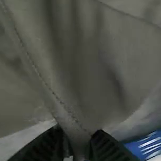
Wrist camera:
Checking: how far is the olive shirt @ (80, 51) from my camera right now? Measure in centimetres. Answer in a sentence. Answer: It's 20.6 centimetres away.
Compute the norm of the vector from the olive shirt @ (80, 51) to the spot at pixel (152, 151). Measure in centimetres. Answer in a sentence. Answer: It comes to 12.2 centimetres.
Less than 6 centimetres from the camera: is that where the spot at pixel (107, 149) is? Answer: nope
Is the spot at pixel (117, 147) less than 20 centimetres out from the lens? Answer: yep
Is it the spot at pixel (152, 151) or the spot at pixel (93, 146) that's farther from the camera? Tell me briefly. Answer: Looks like the spot at pixel (152, 151).
